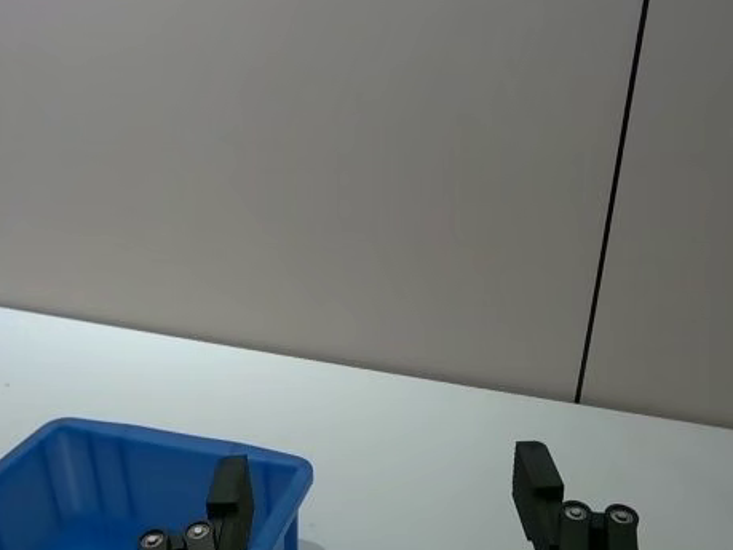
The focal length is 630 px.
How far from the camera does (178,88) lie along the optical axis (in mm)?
582

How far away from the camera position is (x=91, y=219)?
2.121ft

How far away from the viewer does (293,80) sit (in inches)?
21.52

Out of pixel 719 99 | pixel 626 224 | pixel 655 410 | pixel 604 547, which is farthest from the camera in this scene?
pixel 655 410

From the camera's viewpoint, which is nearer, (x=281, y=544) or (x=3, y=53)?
(x=281, y=544)

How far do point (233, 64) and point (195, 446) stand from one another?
342 mm

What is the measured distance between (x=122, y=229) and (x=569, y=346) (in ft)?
1.470

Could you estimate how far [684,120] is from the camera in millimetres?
461

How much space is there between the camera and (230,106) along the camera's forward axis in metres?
0.571

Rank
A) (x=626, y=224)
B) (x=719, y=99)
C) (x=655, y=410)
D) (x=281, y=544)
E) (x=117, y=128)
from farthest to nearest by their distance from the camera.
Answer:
(x=117, y=128) → (x=655, y=410) → (x=626, y=224) → (x=719, y=99) → (x=281, y=544)

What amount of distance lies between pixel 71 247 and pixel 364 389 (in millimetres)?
353

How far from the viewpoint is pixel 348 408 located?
0.537 metres

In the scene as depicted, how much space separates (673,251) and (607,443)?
160 mm

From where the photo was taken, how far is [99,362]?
602 mm

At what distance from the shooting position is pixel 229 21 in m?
0.548

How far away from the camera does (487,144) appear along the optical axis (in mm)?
511

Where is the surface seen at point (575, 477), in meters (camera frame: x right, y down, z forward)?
(0.154, 0.149, 0.454)

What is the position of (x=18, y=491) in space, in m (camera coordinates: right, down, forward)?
(-0.202, 0.125, 0.355)

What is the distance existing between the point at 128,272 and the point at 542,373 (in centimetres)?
42.7

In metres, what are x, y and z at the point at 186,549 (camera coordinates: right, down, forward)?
(-0.040, 0.060, 0.135)

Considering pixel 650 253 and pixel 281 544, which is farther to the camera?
pixel 650 253

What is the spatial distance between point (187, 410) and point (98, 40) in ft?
1.125
